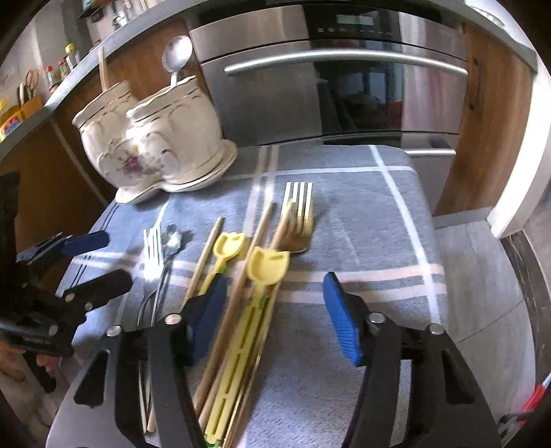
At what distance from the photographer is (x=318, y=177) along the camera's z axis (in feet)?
0.660

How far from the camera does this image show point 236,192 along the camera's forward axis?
21.3 centimetres

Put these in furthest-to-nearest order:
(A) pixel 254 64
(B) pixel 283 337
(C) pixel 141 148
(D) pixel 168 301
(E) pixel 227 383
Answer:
(A) pixel 254 64
(C) pixel 141 148
(D) pixel 168 301
(B) pixel 283 337
(E) pixel 227 383

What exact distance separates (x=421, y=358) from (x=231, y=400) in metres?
0.097

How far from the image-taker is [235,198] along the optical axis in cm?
20.8

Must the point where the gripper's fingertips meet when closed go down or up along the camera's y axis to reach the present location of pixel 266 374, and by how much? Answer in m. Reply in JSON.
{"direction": "down", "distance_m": 0.049}

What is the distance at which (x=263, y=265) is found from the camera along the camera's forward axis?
13.4 centimetres

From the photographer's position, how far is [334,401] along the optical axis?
3.22 inches

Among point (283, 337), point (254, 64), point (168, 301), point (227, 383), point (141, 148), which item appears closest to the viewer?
point (227, 383)

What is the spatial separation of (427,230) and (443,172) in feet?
1.639

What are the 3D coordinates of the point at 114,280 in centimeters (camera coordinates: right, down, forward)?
(-10.5, 3.6, 10.8)

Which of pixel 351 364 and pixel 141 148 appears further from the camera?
pixel 141 148

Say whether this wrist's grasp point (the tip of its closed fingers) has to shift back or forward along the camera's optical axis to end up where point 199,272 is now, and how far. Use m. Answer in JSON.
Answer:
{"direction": "forward", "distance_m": 0.027}

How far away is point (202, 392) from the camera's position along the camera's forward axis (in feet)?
0.306

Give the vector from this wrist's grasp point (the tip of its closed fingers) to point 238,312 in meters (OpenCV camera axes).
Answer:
(-0.024, 0.020, 0.001)

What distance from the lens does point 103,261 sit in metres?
0.193

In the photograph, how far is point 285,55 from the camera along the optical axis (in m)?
0.260

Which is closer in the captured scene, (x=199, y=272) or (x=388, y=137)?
(x=199, y=272)

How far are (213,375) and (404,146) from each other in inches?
21.53

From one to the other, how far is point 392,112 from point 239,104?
0.324 m

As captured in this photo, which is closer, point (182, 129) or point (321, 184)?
point (182, 129)

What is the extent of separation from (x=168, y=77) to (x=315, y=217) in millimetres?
394

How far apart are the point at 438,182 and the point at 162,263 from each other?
2.226 feet

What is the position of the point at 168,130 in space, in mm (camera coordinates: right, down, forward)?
(-93, -85, 158)

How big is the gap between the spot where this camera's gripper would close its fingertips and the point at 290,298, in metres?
0.014

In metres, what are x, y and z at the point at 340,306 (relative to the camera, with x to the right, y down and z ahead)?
(0.030, 0.036, 0.087)

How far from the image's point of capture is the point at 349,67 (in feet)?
0.975
